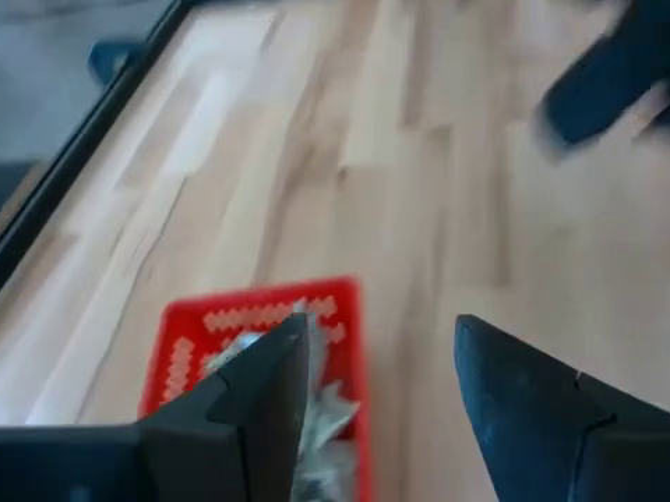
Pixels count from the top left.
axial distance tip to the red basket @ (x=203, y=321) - 0.135 m
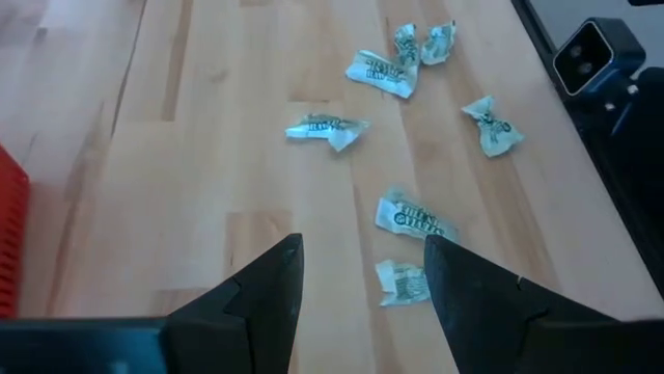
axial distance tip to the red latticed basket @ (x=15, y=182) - 0.103 m
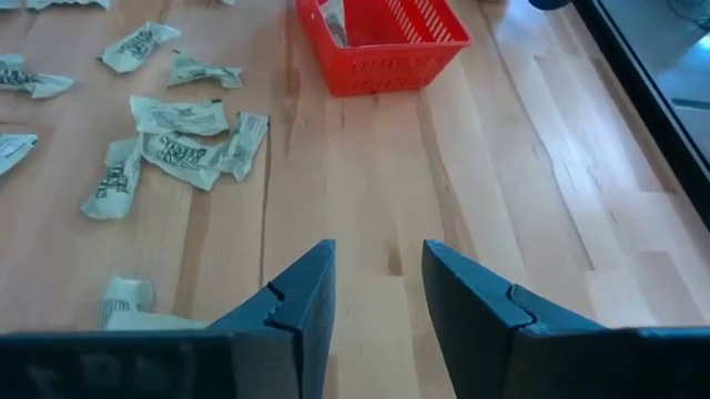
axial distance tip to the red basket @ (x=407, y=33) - 0.264 m
